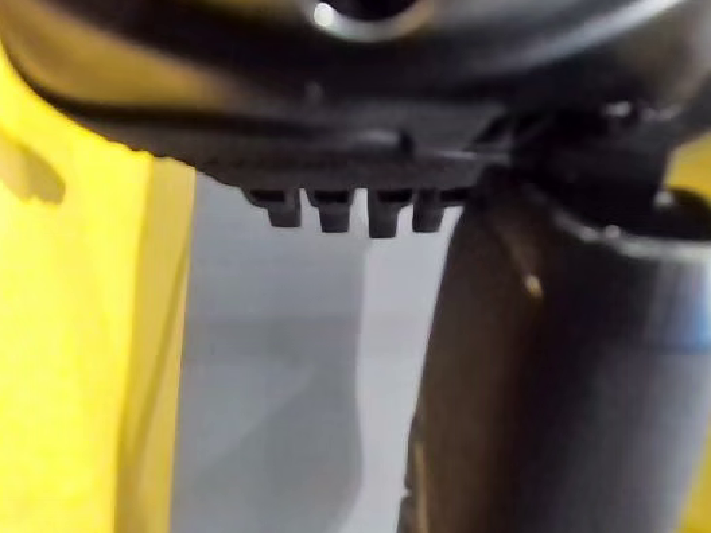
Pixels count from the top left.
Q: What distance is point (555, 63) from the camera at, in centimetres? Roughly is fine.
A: 5 cm
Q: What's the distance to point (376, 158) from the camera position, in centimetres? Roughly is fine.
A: 6 cm
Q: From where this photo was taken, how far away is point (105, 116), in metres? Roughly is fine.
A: 0.05 m
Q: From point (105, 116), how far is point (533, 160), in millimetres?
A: 55 mm
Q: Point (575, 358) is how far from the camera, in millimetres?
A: 39 mm
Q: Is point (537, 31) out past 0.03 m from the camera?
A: yes
